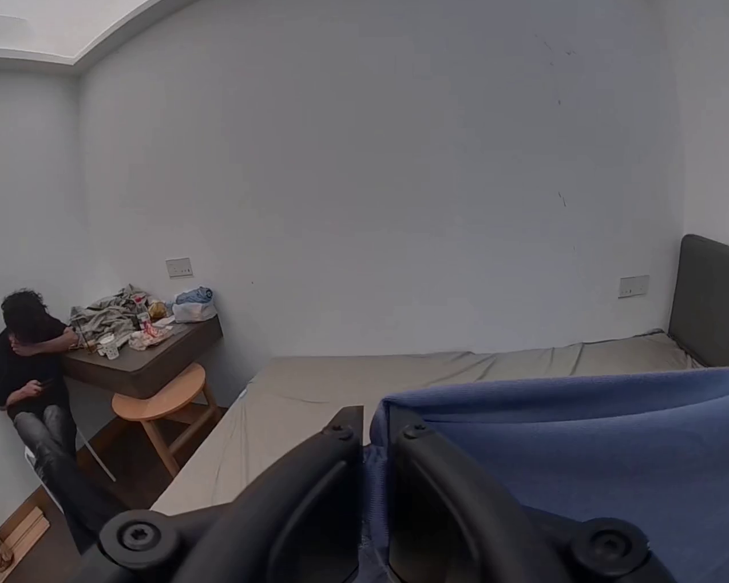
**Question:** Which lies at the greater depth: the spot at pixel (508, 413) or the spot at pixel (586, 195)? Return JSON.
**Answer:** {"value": "spot at pixel (586, 195)"}

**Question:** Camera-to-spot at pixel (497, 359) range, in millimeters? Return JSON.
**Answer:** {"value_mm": 1267}

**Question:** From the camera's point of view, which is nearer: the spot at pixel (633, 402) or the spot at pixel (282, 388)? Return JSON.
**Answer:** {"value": "spot at pixel (633, 402)"}

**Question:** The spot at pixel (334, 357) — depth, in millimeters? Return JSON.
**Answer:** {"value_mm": 1471}

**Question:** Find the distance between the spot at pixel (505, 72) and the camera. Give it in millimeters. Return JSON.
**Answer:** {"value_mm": 960}

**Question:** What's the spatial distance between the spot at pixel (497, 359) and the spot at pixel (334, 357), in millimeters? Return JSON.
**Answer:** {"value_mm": 719}

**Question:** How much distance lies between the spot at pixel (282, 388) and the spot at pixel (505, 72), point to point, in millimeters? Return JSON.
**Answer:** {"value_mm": 1524}

